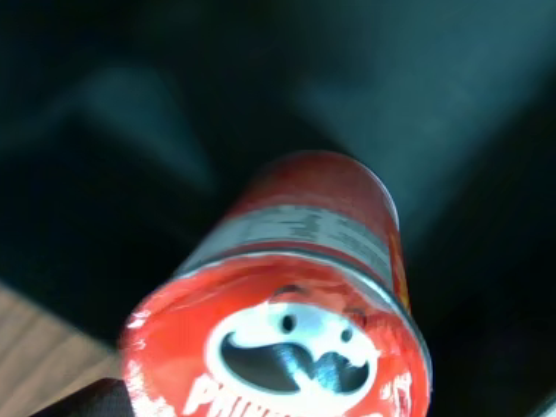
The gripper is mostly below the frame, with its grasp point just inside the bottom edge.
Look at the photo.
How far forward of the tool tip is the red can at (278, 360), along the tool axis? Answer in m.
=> About 0.010 m.
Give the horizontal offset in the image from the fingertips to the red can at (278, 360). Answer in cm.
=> Just about 1.4 cm to the left.
